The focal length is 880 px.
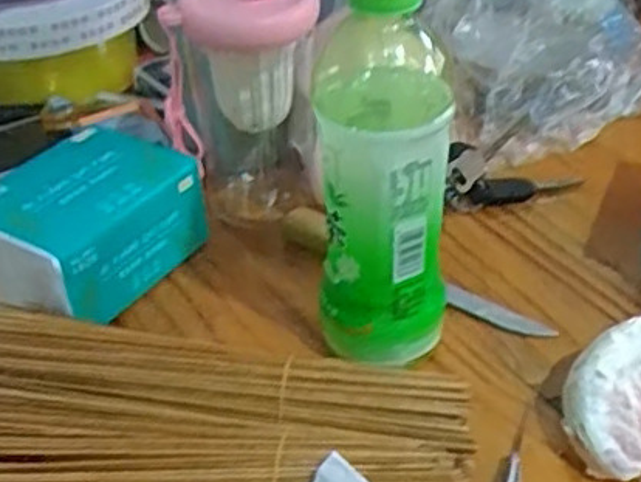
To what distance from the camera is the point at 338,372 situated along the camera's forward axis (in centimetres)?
42.9

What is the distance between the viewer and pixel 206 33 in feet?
1.63

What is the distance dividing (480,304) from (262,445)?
0.17 metres

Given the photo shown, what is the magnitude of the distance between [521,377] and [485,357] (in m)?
0.03

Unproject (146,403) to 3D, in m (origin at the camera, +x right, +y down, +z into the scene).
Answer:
(-0.082, 0.077, 0.420)

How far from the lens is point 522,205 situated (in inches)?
22.99

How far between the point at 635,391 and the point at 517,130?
0.747ft

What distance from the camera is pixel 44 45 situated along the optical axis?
26.21 inches

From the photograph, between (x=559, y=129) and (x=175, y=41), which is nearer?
(x=175, y=41)

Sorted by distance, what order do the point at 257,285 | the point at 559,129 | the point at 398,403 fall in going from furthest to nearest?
the point at 559,129 → the point at 257,285 → the point at 398,403

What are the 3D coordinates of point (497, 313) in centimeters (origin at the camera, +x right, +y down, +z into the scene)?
(10.1, 4.1, 49.9)

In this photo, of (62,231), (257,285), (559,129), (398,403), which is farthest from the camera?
(559,129)

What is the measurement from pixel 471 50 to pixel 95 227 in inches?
12.17

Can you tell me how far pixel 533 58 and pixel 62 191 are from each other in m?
0.34

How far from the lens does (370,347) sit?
0.45 m

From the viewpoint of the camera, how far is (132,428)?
40.9cm

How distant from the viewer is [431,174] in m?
0.40

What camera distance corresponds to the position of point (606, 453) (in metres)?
0.40

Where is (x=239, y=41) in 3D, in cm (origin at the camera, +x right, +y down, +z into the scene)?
(-4.5, -11.2, 49.4)

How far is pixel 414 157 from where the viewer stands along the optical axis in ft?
1.28

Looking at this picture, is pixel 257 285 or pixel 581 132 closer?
pixel 257 285

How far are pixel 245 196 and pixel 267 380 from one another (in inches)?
8.66
